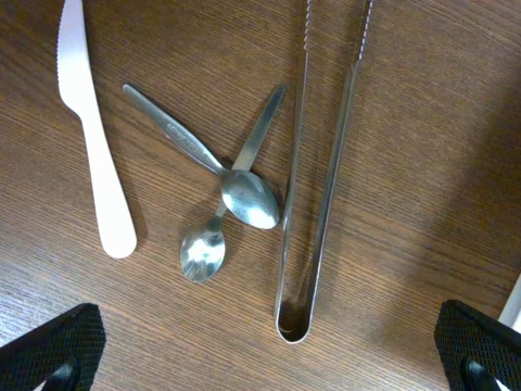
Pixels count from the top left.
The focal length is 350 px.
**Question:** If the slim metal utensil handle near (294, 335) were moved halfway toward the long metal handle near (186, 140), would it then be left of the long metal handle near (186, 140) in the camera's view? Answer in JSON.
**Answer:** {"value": "no"}

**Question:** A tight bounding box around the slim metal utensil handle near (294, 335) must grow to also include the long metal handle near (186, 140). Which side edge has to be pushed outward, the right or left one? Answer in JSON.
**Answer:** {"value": "left"}

